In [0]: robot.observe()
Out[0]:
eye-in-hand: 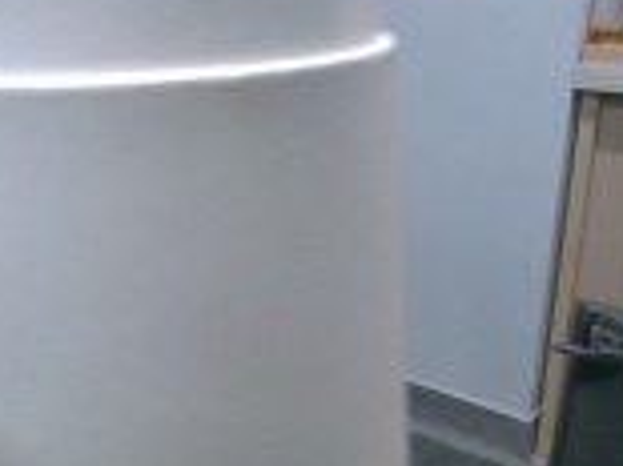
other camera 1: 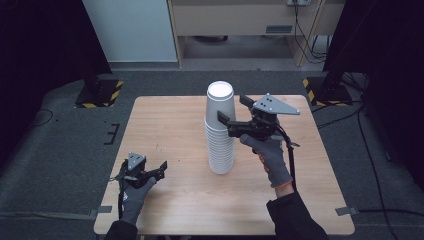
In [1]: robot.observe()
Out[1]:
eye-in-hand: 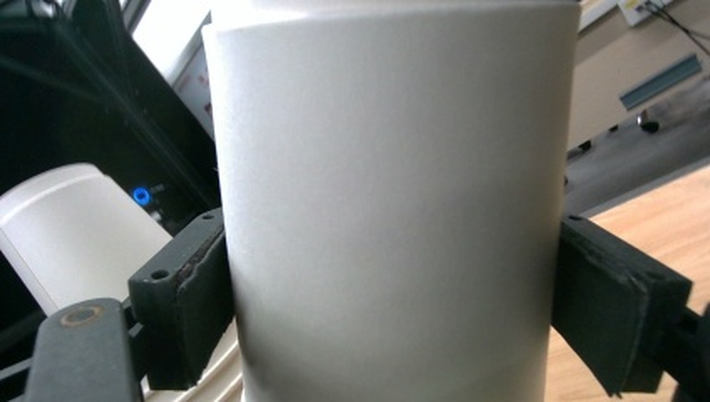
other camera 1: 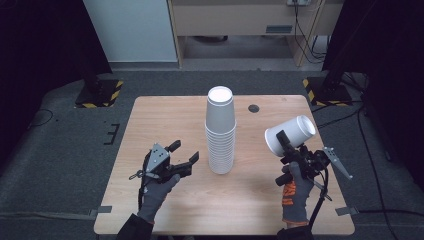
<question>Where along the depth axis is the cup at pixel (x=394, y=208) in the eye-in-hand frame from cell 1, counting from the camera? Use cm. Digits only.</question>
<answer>5.4</answer>
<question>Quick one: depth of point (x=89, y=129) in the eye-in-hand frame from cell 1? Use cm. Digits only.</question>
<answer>150.0</answer>
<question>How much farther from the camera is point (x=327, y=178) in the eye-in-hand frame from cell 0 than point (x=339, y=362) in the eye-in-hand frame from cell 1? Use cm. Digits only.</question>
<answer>2.7</answer>
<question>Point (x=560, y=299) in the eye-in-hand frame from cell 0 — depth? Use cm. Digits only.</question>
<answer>161.4</answer>
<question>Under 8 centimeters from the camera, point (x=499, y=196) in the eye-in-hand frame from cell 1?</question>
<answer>yes</answer>
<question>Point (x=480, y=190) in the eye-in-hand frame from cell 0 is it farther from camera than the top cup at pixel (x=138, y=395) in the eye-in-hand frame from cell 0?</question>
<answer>yes</answer>
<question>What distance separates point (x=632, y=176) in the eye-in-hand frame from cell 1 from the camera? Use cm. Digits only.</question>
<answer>149.8</answer>
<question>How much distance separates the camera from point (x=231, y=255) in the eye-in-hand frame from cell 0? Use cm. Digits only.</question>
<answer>8.3</answer>
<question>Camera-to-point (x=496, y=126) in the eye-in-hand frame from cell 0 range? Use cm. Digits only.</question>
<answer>157.9</answer>
